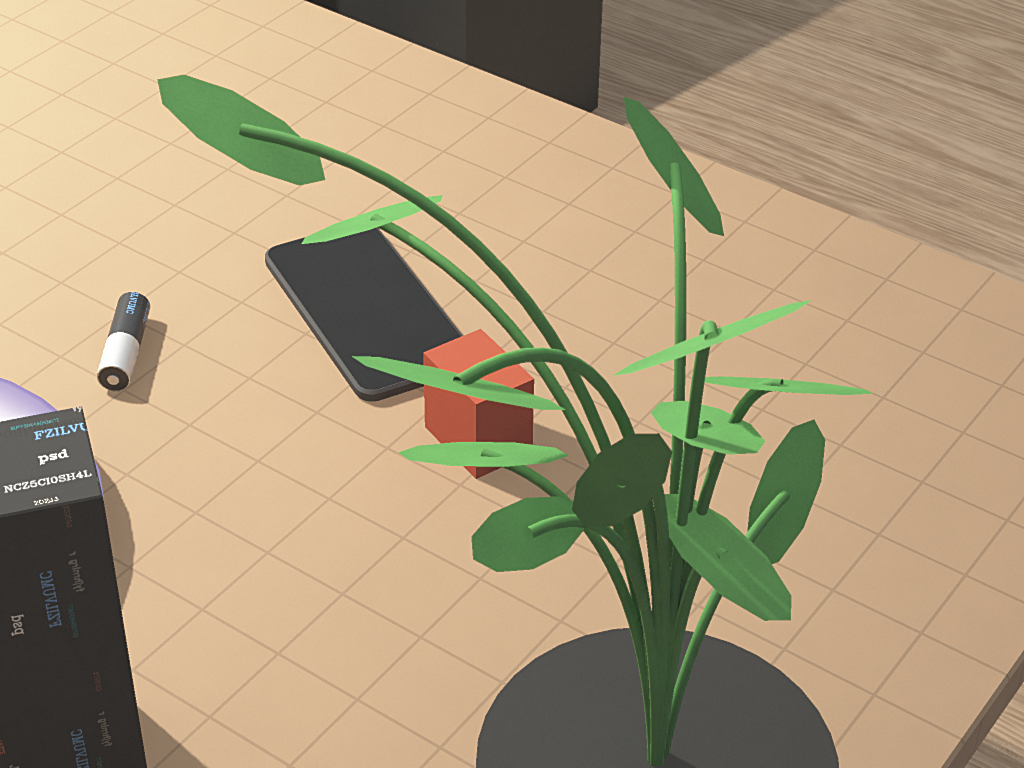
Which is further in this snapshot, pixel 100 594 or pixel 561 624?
pixel 561 624

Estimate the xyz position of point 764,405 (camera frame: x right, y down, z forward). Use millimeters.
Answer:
(136, 12, 1096)

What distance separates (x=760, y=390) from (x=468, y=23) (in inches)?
72.54

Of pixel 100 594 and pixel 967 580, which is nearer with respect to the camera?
pixel 100 594

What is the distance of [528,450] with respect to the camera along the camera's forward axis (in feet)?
2.27

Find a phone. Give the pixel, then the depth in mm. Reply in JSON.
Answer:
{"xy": [362, 306], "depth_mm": 1143}

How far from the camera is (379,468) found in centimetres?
105.4

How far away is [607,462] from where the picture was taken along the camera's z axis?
1.944 ft

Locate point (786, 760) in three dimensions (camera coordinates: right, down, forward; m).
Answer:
(0.102, 0.140, 0.756)

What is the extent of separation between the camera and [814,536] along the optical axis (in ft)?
3.35

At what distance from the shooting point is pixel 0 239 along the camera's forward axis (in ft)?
3.94

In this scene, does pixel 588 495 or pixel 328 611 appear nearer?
pixel 588 495

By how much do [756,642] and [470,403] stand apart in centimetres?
18.6

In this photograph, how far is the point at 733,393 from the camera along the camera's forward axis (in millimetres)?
1103

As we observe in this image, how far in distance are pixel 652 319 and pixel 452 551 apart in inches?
8.49

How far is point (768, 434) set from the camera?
42.43 inches

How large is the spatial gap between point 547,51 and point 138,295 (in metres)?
1.53

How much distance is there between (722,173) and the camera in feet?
4.14
